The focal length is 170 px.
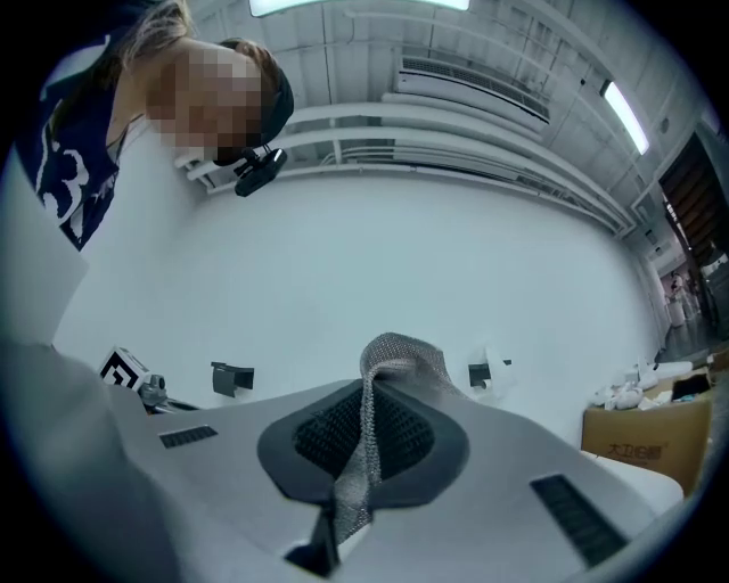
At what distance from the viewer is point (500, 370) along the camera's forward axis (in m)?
0.60

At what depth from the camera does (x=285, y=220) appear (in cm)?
113.2

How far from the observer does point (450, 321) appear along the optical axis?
0.83 metres

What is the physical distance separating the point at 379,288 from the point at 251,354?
76.2 centimetres

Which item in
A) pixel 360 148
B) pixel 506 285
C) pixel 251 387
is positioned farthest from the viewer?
pixel 360 148

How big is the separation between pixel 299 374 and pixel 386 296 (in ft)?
1.89

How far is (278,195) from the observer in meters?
1.26

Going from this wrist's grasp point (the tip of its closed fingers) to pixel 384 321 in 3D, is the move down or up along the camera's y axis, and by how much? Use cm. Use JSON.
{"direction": "down", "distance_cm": 8.6}

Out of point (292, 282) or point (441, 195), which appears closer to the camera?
point (292, 282)

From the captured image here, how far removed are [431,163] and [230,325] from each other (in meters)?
1.98

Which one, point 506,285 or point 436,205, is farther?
point 436,205

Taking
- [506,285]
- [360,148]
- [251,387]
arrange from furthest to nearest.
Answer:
[360,148] > [506,285] > [251,387]

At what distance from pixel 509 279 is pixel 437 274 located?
1.687 feet

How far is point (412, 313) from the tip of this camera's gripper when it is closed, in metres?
0.78

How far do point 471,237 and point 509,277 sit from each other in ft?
1.23

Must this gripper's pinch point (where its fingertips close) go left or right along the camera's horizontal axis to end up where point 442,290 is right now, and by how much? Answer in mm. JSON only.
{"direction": "right", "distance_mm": 413}

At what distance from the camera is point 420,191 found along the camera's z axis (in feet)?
4.13

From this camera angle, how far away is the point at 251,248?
1038 mm

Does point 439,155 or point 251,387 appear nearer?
point 251,387

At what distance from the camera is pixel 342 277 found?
3.092 feet

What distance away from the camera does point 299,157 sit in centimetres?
144.3

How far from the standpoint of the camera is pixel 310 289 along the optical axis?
0.91 metres

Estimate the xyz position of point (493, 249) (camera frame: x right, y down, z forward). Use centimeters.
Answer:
(87.1, -30.4, 102.9)

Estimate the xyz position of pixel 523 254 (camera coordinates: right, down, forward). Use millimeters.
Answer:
(1160, -293, 1021)

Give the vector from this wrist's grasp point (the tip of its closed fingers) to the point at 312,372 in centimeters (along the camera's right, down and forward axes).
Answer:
(-25.1, 31.5, 63.2)

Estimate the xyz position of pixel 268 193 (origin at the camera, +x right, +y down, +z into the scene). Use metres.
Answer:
(-0.891, -0.895, 1.282)

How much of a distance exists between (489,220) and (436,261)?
69.7 cm
